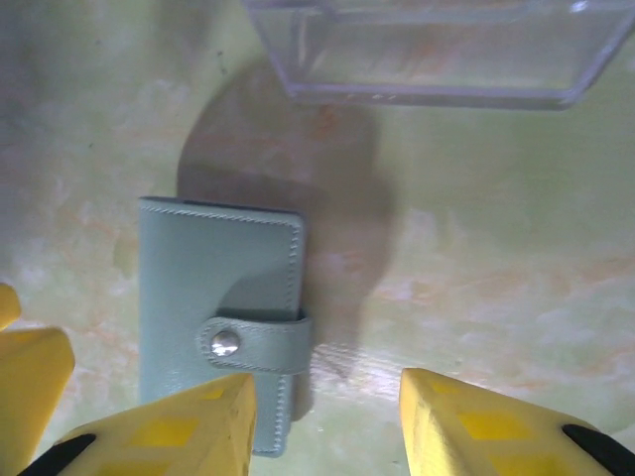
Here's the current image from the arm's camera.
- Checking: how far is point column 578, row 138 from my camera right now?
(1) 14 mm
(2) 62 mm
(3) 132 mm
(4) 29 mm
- 3
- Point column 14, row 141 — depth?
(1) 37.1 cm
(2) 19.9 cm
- 2
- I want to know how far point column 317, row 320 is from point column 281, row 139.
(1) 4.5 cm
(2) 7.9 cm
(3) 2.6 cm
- 2
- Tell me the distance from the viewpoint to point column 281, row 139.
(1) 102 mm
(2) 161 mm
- 2
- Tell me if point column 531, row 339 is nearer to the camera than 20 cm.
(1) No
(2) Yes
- 2
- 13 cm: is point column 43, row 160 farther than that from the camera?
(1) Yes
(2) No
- 1
